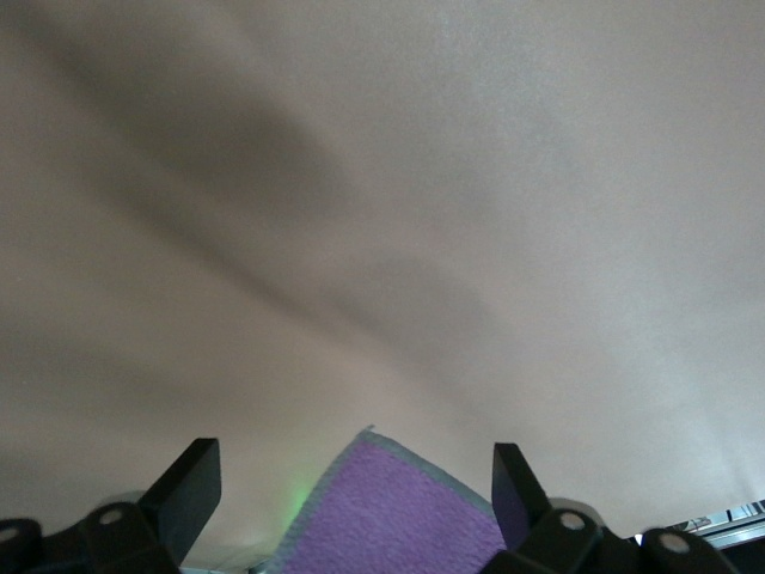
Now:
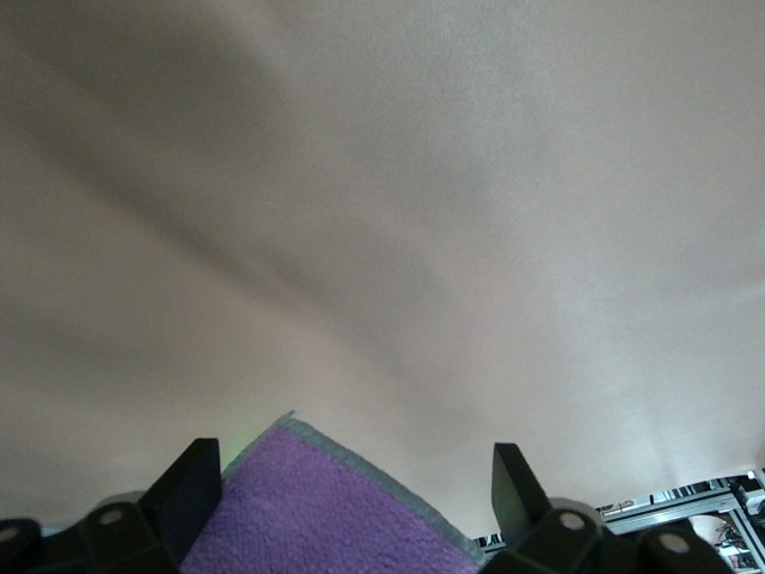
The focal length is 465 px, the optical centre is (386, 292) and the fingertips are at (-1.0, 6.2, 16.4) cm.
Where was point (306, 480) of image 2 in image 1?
[398, 491]
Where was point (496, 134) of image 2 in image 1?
[531, 174]
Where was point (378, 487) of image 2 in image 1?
[460, 497]
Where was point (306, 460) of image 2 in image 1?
[397, 474]
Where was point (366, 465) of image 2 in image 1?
[449, 478]
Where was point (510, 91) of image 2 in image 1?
[541, 137]
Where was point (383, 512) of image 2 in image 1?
[466, 519]
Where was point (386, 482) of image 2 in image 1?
[466, 493]
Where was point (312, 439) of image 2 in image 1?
[401, 455]
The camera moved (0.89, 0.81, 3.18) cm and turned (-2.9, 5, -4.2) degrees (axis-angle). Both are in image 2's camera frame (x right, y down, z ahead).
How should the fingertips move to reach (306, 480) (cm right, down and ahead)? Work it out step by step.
In image 1: (398, 491)
Lens distortion: small
With the camera's turn undone = (398, 491) rotated by (2.9, -5, 4.2) degrees = (344, 463)
Disparity in x = 344 - 306 = 38 px
Pixels from centre = 344 - 386 = -42 px
Depth = (focal length × move right - pixels from centre × move ahead) / disparity = (465 × 0.89 - (-42) × 3.18) / 38 = (413.85 - (-133.56)) / 38 = 547.41 / 38 = 14.4 cm
Right of the camera = (x - centre x) × depth / focal length = (306 - 386) × 14.4 / 465 = -2.5 cm
Down from the camera = (y - centre y) × depth / focal length = (480 - 292) × 14.4 / 465 = 5.8 cm
Offset = (right, down, depth) - fingertips = (-2.5, 5.8, 14.4) - (-1.0, 6.2, 16.4) = (-1.5, -0.4, -2.0) cm
Is that point where the fingertips would close? yes
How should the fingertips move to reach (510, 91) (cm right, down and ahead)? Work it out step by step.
In image 1: (541, 137)
Lens distortion: small
With the camera's turn undone = (541, 137) rotated by (2.9, -5, 4.2) degrees = (511, 125)
Disparity in y = 125 - 91 = 34 px
Pixels from centre = 125 - 292 = -167 px
Depth = (focal length × move down - pixels from centre × move ahead) / disparity = (465 × 0.81 - (-167) × 3.18) / 34 = (376.65 - (-531.06)) / 34 = 907.71 / 34 = 26.7 cm
Right of the camera = (x - centre x) × depth / focal length = (510 - 386) × 26.7 / 465 = 7.1 cm
Down from the camera = (y - centre y) × depth / focal length = (91 - 292) × 26.7 / 465 = -11.5 cm
Offset = (right, down, depth) - fingertips = (7.1, -11.5, 26.7) - (-1.0, 6.2, 16.4) = (8.1, -17.7, 10.3) cm
Is that point where the fingertips would close? no
